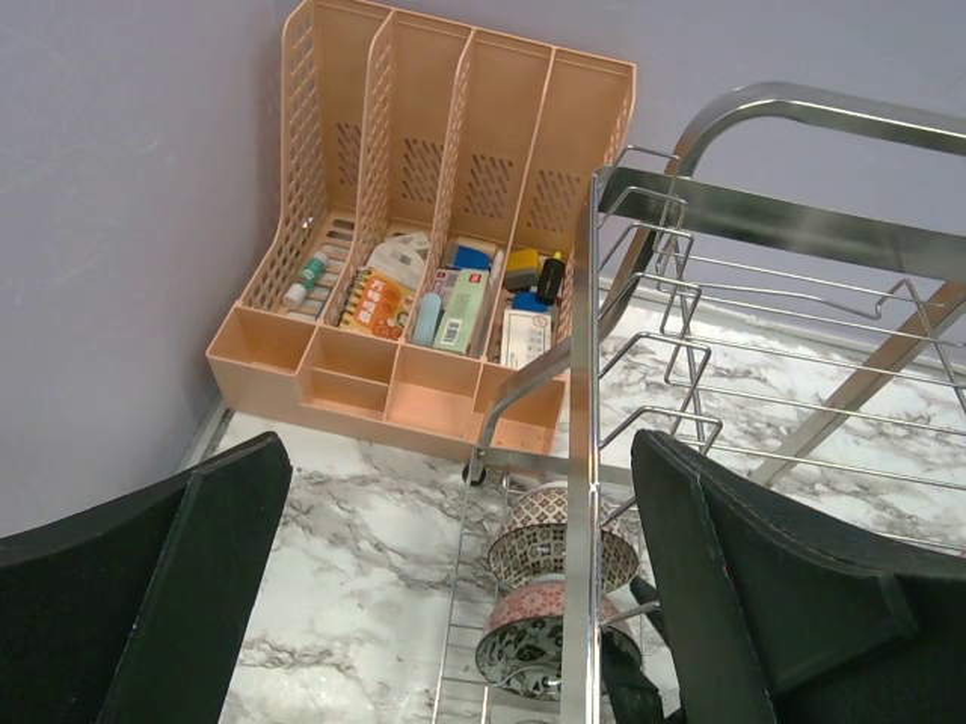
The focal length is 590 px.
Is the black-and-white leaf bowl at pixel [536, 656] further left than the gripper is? nope
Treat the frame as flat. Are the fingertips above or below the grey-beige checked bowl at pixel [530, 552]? above
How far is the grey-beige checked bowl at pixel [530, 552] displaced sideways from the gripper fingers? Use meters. 0.039 m right
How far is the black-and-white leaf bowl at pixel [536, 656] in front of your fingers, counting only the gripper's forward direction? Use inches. 1.1 in
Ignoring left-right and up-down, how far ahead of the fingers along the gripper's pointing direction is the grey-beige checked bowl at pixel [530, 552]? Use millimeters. 94 mm
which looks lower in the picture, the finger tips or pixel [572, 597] pixel [572, 597]
